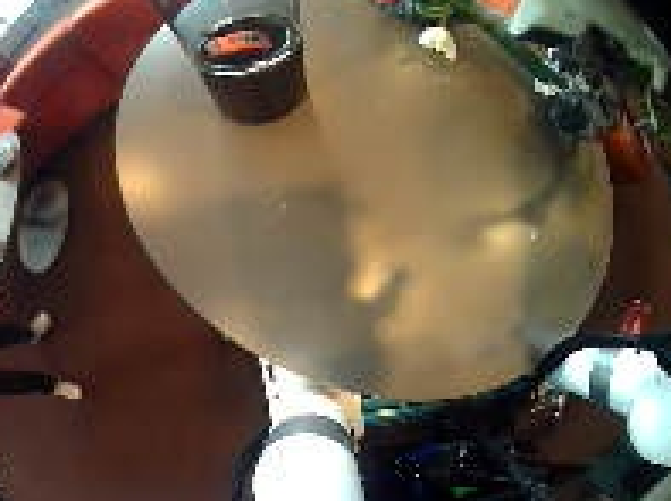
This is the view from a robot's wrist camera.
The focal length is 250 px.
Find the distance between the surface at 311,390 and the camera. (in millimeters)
275
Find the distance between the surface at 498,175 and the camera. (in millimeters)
328
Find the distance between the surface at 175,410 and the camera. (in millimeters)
973
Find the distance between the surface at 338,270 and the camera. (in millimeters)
290
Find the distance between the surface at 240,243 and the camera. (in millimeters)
285
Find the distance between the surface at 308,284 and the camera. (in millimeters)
285
